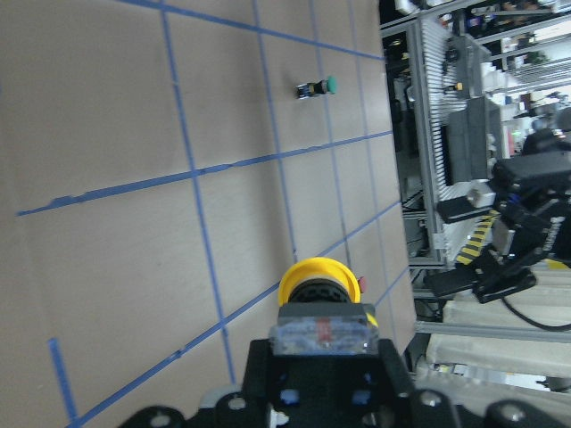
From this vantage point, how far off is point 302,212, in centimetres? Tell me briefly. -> Seen from the camera, point 302,212 lies at a depth of 86.6 cm.
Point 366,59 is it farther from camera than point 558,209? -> Yes.
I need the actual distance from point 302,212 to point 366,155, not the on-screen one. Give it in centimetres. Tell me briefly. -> Straight-line distance, point 302,212 to point 366,155: 38.6 cm.
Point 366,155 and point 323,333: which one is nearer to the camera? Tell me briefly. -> Between point 366,155 and point 323,333, the one that comes first in depth is point 323,333.
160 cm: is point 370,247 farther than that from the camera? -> No.
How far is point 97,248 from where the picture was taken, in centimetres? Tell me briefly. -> Point 97,248 sits 48.1 cm from the camera.
